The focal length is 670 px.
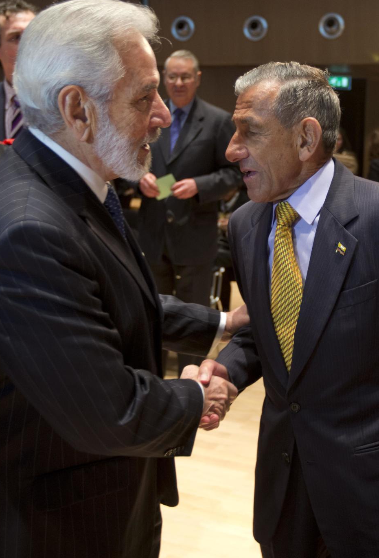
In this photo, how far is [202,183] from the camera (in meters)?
4.29

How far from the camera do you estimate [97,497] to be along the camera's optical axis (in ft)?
5.07

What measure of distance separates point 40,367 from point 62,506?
0.37 meters

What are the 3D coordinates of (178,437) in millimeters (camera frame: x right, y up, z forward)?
(-26, -355, 1508)

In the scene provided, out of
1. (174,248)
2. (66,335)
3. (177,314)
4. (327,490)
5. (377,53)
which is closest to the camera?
(66,335)

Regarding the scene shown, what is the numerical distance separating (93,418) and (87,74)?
0.72 meters

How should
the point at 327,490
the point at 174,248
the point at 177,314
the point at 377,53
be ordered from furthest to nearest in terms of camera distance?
the point at 377,53, the point at 174,248, the point at 177,314, the point at 327,490

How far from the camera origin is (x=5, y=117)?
11.4ft

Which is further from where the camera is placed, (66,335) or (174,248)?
(174,248)

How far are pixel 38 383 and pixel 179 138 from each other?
3.30 m

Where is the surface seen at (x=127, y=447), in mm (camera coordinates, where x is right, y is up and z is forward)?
(-132, -357, 1422)

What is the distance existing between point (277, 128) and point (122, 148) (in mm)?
403

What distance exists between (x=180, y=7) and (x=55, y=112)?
6.90m

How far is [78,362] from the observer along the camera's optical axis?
1336 mm

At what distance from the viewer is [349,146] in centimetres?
738

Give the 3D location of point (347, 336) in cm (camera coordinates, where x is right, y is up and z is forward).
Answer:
(37, -13, 157)

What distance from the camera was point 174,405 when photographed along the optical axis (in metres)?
1.50

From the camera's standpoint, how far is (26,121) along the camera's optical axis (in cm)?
149

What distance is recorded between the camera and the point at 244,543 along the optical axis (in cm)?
287

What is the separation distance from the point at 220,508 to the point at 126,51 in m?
2.31

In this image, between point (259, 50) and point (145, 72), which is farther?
point (259, 50)

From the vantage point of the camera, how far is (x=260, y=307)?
174 cm

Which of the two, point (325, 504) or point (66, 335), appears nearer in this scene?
point (66, 335)
